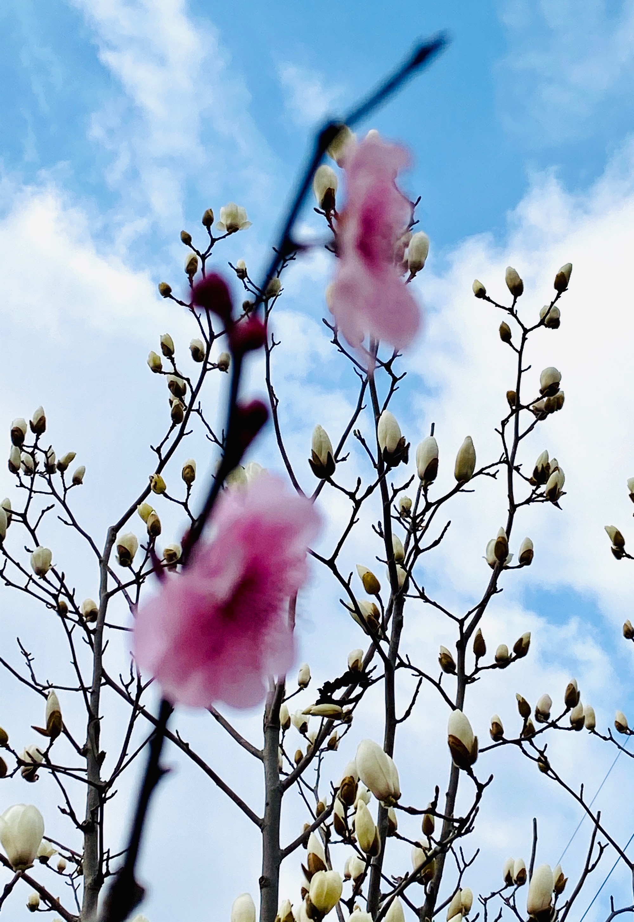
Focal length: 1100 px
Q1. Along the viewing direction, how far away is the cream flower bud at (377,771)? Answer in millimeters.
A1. Estimated at 964 millimeters.

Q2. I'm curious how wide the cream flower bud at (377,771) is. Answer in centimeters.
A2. roughly 3.2 centimeters

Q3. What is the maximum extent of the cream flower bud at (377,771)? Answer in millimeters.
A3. 60 millimeters.

